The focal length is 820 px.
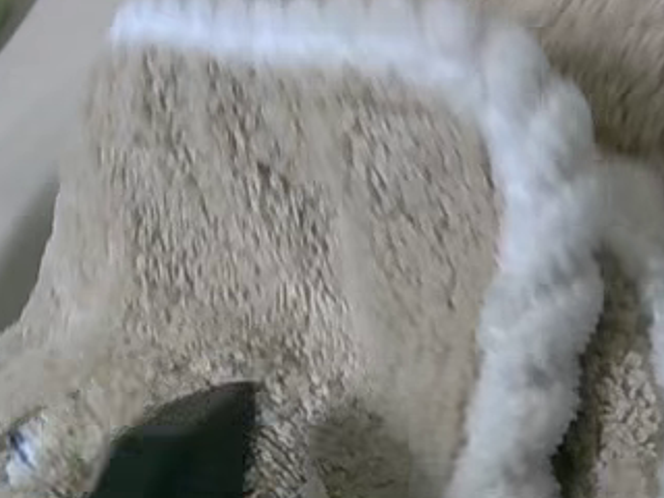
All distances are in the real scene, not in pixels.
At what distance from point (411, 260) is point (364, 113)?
1.8 cm

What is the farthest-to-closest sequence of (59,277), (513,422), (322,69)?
1. (59,277)
2. (322,69)
3. (513,422)

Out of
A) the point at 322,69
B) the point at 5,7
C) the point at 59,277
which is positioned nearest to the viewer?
the point at 322,69

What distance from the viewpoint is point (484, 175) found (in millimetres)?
80

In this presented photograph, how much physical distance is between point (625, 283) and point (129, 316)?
0.079 metres

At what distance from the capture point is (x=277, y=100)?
0.108 meters

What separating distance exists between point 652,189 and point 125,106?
8.3cm

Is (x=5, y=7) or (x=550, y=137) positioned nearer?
(x=550, y=137)

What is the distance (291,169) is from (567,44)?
37 millimetres

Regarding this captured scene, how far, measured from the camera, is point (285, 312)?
109 millimetres

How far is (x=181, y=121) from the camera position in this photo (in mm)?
123

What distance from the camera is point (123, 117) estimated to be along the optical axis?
0.129m

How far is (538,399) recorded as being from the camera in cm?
6.9

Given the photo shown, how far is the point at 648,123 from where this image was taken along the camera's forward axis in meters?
0.084

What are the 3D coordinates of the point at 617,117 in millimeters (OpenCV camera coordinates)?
(30, -14, 86)

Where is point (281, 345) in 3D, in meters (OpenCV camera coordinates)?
(-0.007, 0.013, 0.108)

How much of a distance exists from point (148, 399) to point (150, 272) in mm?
21

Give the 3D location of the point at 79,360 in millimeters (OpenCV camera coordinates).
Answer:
(-38, 17, 127)

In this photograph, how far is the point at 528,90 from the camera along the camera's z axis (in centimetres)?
7.6

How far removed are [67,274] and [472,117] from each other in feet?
0.281

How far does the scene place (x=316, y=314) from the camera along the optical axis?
0.104 metres

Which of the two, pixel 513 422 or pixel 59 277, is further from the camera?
pixel 59 277
